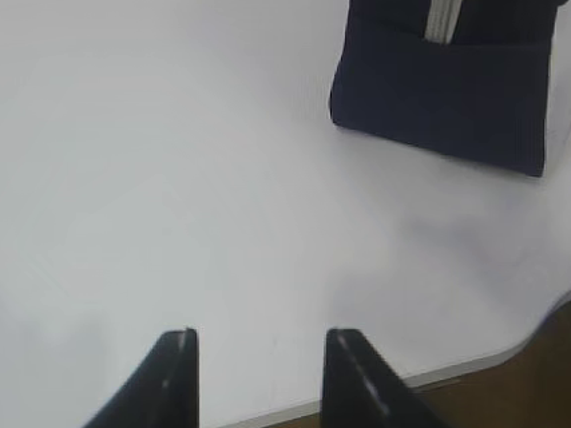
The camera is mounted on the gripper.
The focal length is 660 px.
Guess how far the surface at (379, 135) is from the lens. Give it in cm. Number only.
43.1
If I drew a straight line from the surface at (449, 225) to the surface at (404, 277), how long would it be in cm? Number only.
4.5
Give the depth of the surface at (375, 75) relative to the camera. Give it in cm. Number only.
38.6
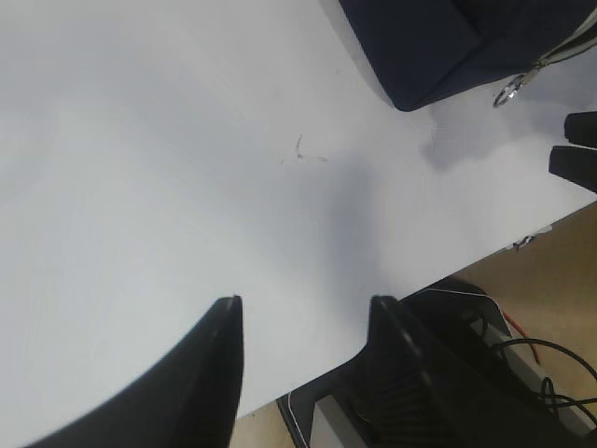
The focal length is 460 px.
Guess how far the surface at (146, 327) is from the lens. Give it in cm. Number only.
37.1
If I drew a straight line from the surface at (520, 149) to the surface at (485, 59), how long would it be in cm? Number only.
15.5
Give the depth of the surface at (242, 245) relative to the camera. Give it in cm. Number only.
38.2
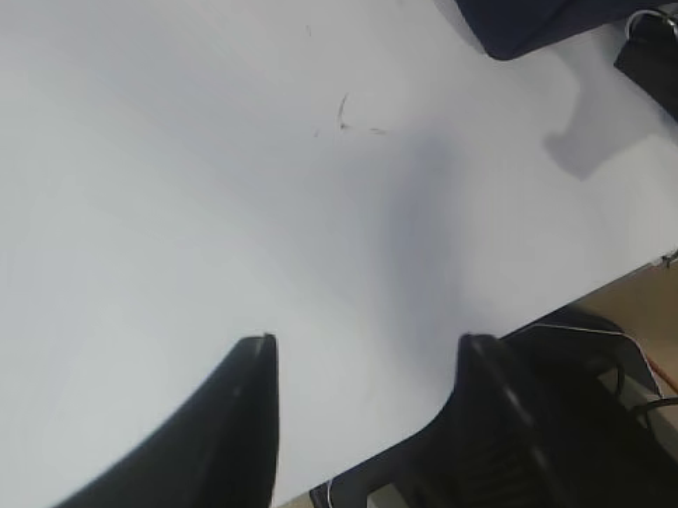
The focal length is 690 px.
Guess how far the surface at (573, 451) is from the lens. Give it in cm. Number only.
8.2
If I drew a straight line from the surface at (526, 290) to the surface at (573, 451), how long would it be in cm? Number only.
32.6
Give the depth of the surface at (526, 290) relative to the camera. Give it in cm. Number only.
39.8
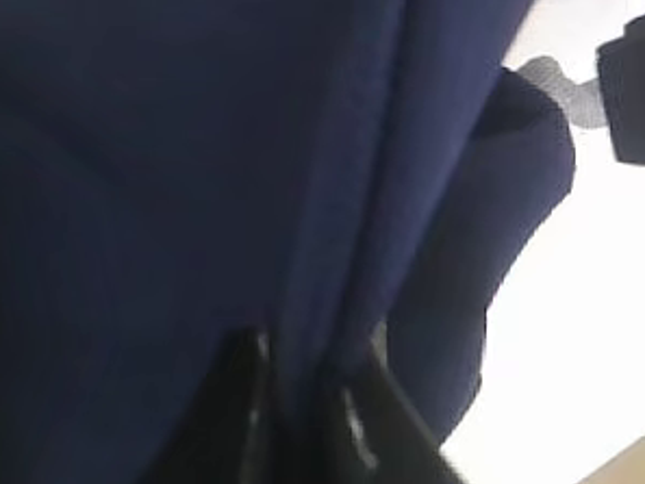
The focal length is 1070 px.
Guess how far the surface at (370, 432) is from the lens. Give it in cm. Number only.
9.5
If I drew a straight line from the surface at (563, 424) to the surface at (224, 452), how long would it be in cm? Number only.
33.8
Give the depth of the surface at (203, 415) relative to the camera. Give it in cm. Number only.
9.8
